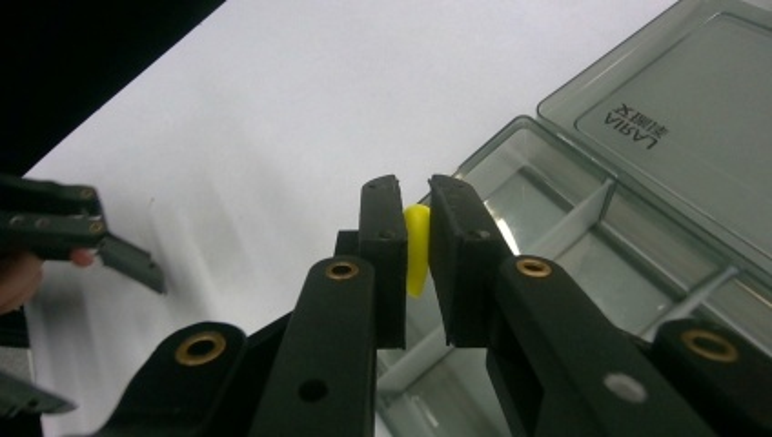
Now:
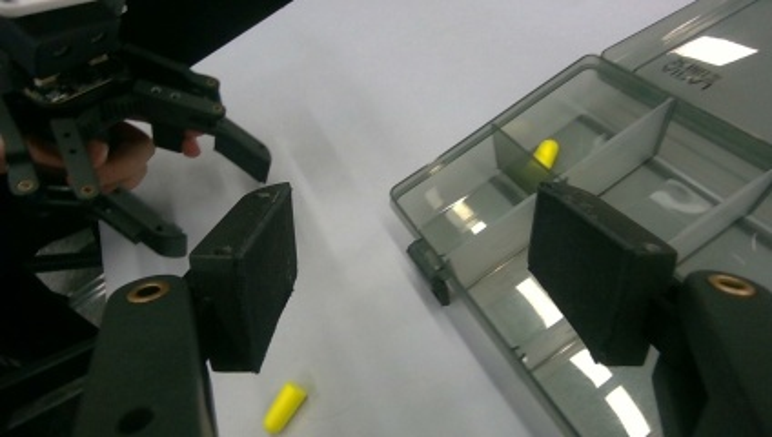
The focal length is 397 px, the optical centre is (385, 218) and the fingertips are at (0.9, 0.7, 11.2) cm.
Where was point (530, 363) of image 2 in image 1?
out of view
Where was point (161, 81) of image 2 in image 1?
[22, 207]
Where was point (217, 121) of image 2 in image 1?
[100, 240]
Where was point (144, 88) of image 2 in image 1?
[3, 220]
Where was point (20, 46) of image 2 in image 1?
out of view
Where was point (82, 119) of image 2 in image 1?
out of view
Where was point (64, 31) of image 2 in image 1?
out of view
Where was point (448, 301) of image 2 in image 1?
[386, 407]
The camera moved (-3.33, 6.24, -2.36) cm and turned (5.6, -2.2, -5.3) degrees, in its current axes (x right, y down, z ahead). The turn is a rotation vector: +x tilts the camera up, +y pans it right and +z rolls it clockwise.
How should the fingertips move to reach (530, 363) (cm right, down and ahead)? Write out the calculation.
Match in image 1: out of view, so can't triangulate
Depth by eye ≈ 16.6 cm
Right of the camera = (x - centre x) · depth / focal length = (530 - 385) · 16.6 / 397 = 6.1 cm
Down from the camera = (y - centre y) · depth / focal length = (363 - 218) · 16.6 / 397 = 6.1 cm
From the fingertips = (right, down, depth) - fingertips = (6.1, 6.1, 16.6) - (0.9, 0.7, 11.2) = (5.2, 5.4, 5.4) cm
Between the fingers? no
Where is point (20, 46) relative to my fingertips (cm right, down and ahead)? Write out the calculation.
Match in image 1: out of view, so can't triangulate
Depth by eye ≈ 17.9 cm
Right of the camera = (x - centre x) · depth / focal length = (20 - 385) · 17.9 / 397 = -16.5 cm
Down from the camera = (y - centre y) · depth / focal length = (46 - 218) · 17.9 / 397 = -7.8 cm
From the fingertips = (right, down, depth) - fingertips = (-16.5, -7.8, 17.9) - (0.9, 0.7, 11.2) = (-17.4, -8.5, 6.7) cm
Between the fingers? no
